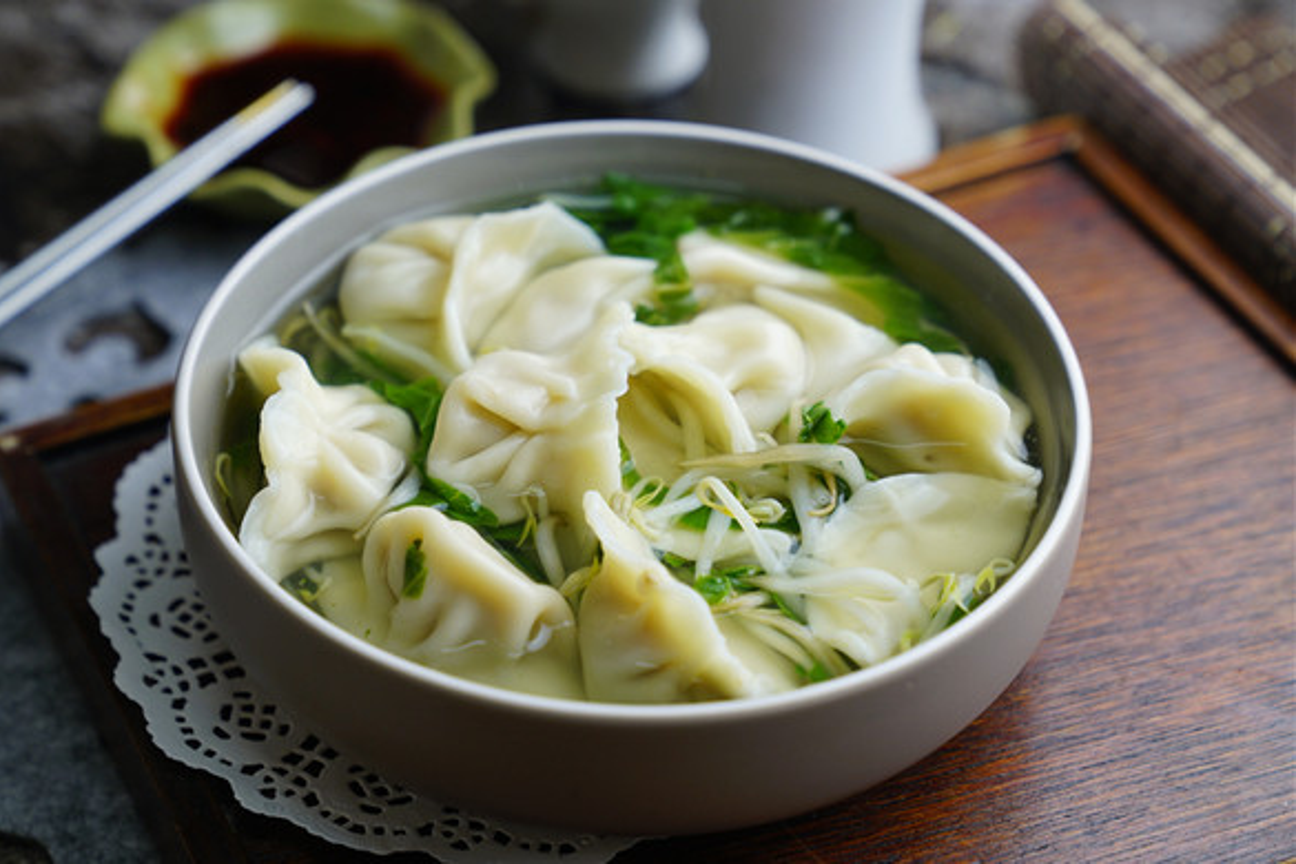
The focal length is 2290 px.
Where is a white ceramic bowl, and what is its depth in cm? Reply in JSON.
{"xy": [592, 734], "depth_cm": 42.4}
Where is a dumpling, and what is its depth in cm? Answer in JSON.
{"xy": [453, 286], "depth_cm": 52.6}
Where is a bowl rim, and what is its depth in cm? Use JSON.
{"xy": [643, 712], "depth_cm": 42.1}
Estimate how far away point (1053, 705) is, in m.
0.494
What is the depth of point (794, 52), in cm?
69.3
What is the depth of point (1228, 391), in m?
0.566
